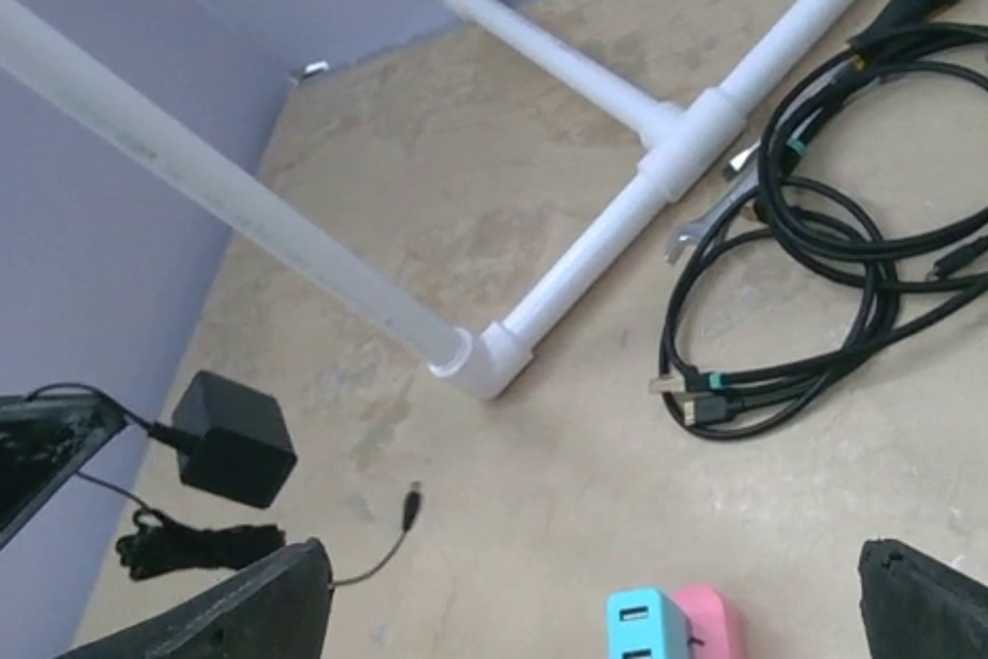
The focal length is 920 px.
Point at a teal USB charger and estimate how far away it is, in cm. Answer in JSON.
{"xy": [647, 626], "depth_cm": 37.2}
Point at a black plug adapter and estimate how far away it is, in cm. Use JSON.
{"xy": [226, 436], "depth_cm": 31.7}
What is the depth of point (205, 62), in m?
0.884
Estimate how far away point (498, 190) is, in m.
0.673
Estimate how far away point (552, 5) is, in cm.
73.6
